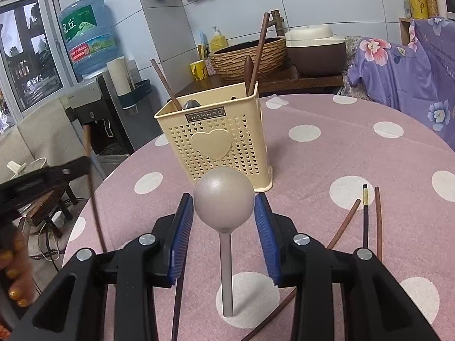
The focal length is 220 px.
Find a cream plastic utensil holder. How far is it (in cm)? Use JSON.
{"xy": [222, 131], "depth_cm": 28.0}
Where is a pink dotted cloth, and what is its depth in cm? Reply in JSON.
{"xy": [402, 169], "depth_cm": 25.8}
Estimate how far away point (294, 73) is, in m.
0.824
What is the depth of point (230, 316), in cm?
15.7
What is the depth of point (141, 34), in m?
0.921
